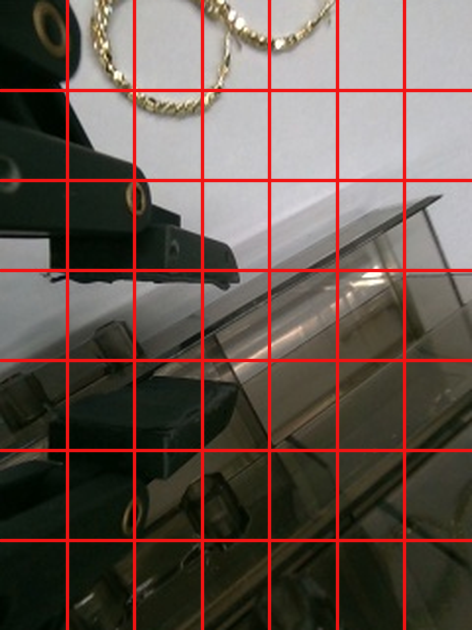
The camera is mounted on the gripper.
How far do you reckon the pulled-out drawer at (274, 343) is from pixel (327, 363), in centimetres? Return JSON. {"result_cm": 2.2}
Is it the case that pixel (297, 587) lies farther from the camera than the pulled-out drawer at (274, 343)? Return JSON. {"result": false}
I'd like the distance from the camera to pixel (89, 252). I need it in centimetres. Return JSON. {"result_cm": 6.8}
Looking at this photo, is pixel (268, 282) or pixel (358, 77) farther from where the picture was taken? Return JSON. {"result": "pixel (358, 77)"}
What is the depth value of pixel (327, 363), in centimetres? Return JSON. {"result_cm": 15.0}
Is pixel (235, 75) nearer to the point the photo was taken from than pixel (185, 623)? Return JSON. {"result": false}
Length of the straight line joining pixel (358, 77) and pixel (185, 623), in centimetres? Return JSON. {"result_cm": 16.5}
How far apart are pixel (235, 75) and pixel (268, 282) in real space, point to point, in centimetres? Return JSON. {"result_cm": 6.9}
